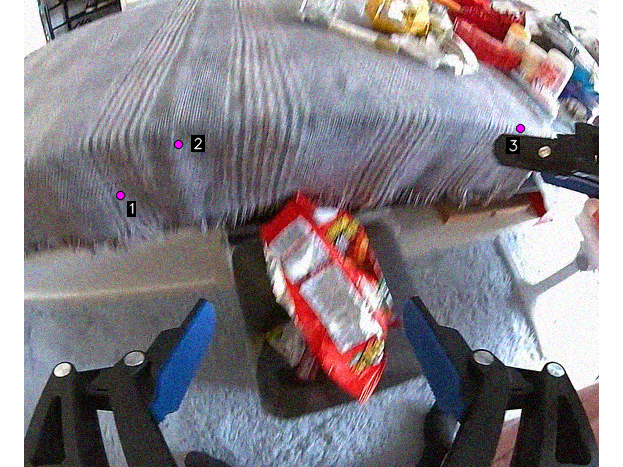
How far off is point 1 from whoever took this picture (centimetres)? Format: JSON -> {"value_cm": 19.8}
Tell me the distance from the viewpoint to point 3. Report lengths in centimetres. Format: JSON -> {"value_cm": 24.2}
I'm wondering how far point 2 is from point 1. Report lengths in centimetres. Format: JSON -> {"value_cm": 7.7}
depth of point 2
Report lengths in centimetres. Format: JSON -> {"value_cm": 17.7}
